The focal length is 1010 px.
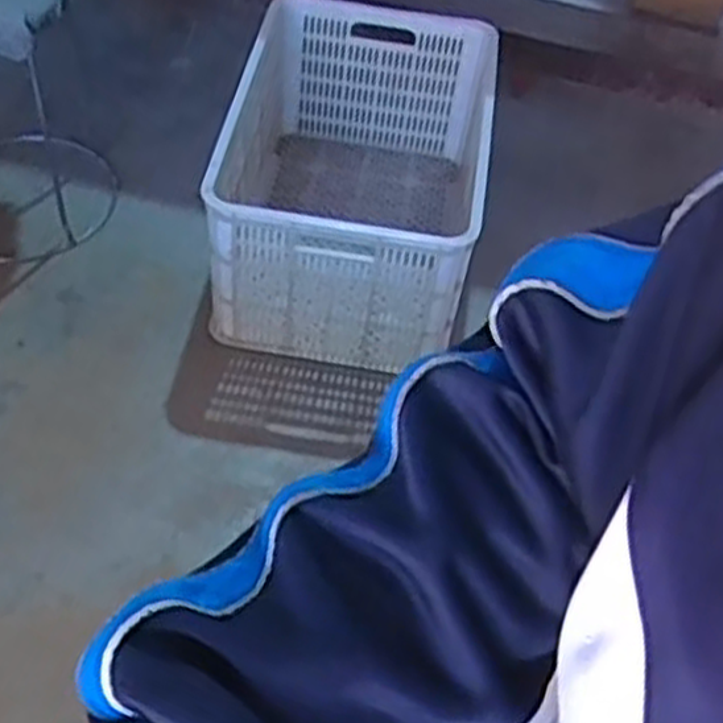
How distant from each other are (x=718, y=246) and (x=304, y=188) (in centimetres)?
169.7

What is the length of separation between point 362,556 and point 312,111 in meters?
1.693

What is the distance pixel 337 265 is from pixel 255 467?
32.4cm

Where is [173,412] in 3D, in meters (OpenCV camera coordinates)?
(-0.288, 0.077, 1.544)

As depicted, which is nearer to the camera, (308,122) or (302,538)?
(302,538)

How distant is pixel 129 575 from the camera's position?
4.513ft

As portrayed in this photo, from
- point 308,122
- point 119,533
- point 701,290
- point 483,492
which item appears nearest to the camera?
point 701,290

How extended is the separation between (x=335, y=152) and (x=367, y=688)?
1745 mm

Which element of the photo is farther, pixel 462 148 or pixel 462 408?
pixel 462 148

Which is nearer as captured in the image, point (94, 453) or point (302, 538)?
point (302, 538)

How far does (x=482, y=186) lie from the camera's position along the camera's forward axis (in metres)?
1.631

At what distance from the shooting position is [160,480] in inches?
58.29

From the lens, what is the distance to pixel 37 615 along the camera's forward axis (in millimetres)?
1330

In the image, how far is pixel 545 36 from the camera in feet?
7.537

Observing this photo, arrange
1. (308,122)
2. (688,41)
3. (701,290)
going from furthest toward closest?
(688,41) → (308,122) → (701,290)

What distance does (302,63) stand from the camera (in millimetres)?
1855

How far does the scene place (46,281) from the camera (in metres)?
1.677

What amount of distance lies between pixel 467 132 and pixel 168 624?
1723mm

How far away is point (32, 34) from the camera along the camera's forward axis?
1.454 meters

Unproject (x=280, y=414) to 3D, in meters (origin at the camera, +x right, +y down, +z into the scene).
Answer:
(-0.128, 0.083, 1.585)

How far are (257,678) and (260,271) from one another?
1270mm

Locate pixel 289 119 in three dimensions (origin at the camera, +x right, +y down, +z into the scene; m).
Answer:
(-0.139, -0.469, 1.934)

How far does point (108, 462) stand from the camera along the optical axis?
1.496m
